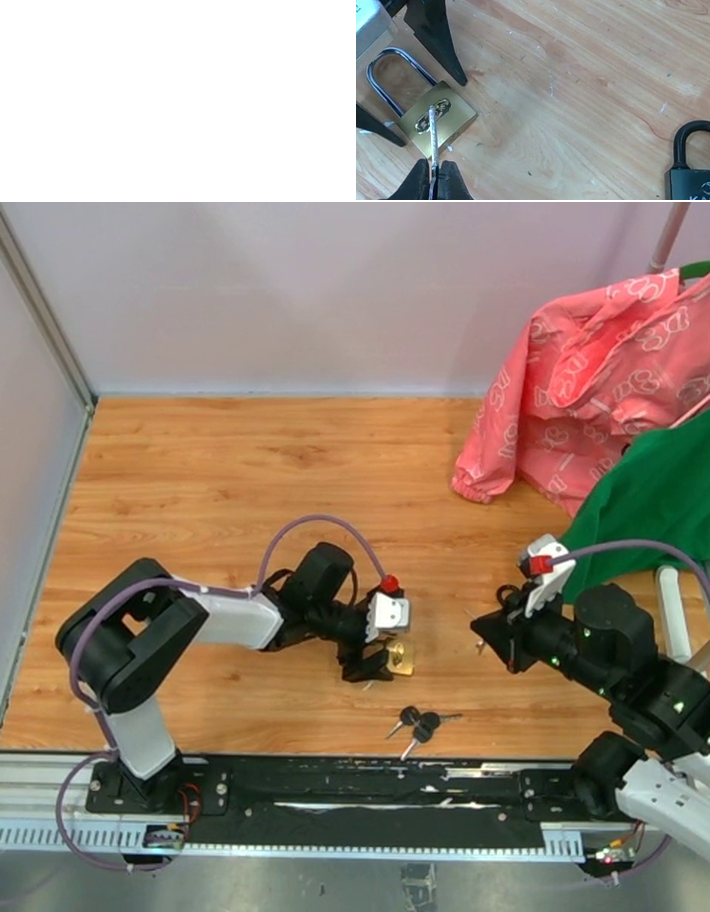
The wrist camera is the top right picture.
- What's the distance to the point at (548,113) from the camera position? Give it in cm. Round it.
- 35 cm.
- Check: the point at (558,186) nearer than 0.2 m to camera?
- No.
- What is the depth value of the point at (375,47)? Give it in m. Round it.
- Roughly 0.21 m.
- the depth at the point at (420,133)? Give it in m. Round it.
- Approximately 0.35 m.
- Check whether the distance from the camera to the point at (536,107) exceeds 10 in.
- Yes.
